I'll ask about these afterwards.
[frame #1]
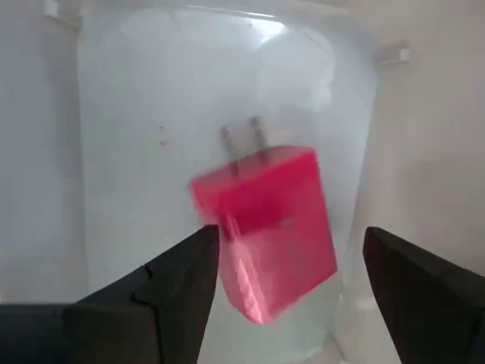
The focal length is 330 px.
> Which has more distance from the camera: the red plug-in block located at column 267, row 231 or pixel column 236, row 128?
Pixel column 236, row 128.
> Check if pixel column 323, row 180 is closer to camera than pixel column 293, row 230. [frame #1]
No.
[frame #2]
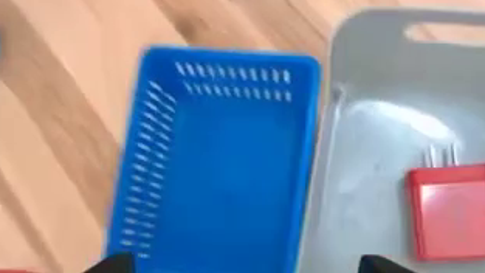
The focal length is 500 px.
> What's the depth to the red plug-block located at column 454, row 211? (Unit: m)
0.301m.
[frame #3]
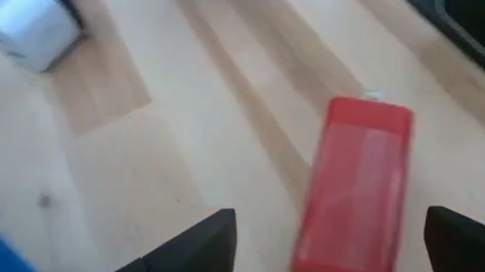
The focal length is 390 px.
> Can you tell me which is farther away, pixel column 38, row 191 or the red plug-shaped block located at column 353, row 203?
Pixel column 38, row 191.
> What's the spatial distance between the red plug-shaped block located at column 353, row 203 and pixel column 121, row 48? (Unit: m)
0.160m.
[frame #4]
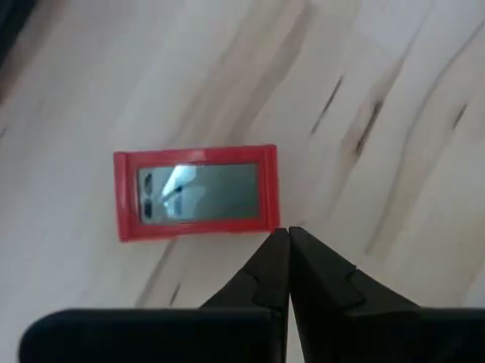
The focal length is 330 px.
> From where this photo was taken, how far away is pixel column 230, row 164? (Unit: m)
0.130m.
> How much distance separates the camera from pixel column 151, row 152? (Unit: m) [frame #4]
0.129m.
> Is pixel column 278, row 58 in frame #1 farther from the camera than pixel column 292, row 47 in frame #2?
No.
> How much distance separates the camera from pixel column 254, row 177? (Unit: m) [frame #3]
0.163m.
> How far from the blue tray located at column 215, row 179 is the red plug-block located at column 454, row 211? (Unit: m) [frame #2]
0.154m.
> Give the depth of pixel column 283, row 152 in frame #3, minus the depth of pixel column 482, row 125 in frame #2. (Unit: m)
-0.172m.
